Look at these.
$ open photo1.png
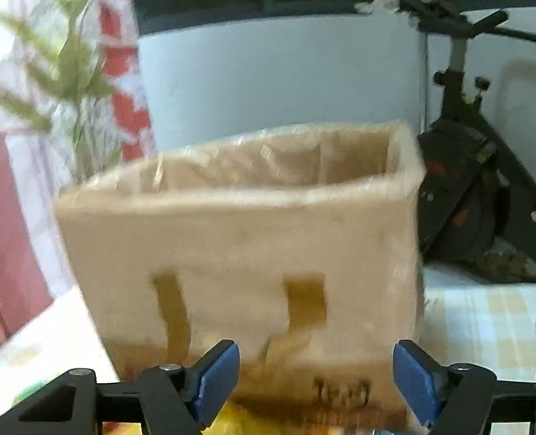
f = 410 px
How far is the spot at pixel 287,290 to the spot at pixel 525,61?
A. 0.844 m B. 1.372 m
B
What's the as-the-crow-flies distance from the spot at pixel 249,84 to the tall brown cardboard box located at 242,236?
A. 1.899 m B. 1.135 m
B
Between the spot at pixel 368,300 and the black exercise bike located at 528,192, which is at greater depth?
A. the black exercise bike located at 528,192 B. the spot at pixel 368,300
A
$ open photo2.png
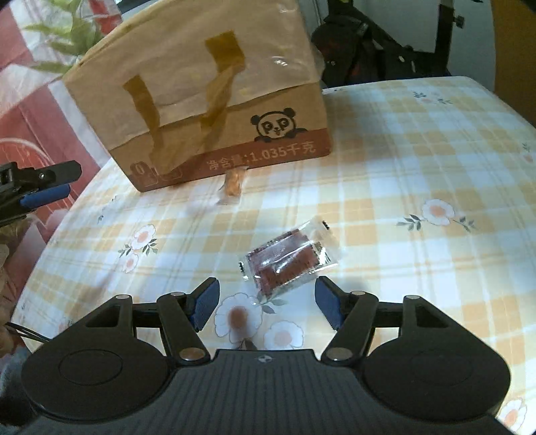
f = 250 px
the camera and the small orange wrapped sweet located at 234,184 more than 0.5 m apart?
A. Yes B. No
B
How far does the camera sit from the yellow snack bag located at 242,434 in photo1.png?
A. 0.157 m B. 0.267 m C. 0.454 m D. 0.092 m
B
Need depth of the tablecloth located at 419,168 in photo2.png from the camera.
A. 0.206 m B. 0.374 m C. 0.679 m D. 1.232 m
A
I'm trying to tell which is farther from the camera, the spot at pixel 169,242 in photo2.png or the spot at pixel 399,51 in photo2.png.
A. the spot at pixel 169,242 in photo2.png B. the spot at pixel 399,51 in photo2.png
B
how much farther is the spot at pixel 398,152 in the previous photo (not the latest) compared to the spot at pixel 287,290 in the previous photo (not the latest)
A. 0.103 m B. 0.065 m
B
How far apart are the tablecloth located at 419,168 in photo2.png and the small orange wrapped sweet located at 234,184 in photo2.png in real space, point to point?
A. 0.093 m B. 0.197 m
B
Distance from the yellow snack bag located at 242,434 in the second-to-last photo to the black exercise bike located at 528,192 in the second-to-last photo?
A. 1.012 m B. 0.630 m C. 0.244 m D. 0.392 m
A
